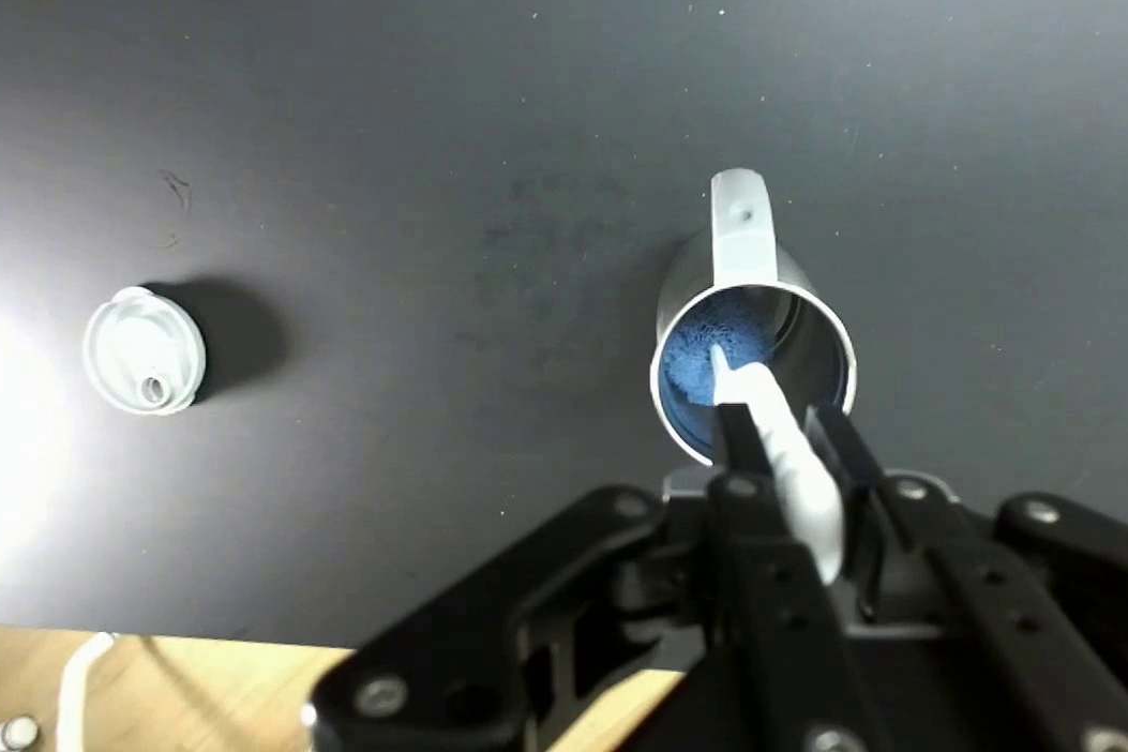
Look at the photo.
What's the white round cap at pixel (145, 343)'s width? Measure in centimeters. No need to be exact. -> about 9 centimeters
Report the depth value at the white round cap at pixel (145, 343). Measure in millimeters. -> about 567 millimeters
